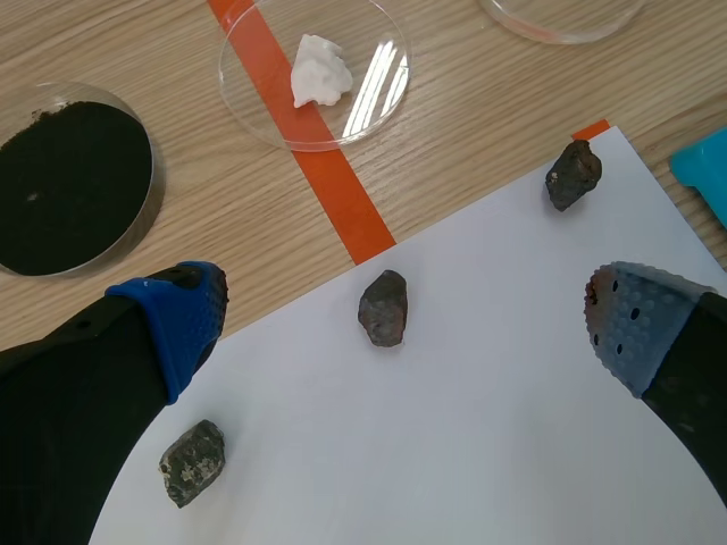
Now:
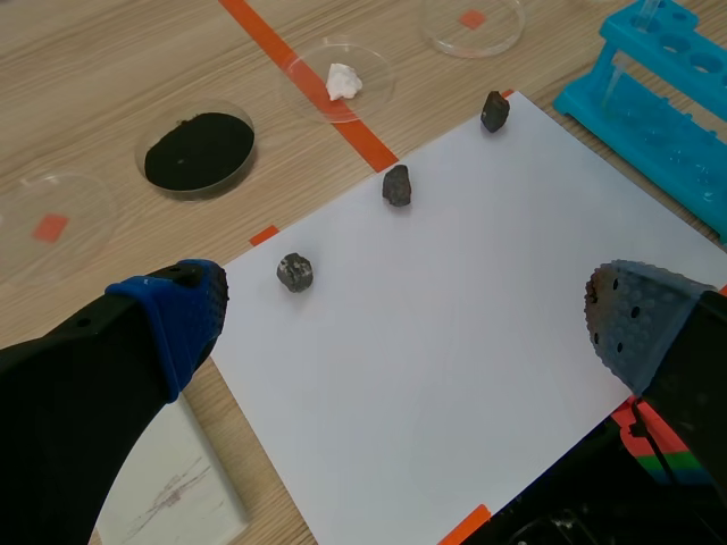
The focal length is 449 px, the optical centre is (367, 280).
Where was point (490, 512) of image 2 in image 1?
out of view
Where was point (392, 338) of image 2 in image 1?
out of view
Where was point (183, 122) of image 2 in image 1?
[43, 115]
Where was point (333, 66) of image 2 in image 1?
[305, 41]
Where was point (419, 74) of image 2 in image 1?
[455, 67]
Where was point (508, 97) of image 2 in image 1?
[599, 138]
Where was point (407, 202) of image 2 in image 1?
[395, 343]
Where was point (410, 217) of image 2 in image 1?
[398, 357]
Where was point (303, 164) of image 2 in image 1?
[236, 229]
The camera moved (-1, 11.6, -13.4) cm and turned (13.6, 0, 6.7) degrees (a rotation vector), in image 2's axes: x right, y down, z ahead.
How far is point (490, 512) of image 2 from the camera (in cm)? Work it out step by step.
Same point in image 1: out of view, so can't triangulate
Estimated depth: about 22.3 cm
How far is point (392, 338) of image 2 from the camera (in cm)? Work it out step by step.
Same point in image 1: out of view, so can't triangulate
Estimated depth: about 26.5 cm
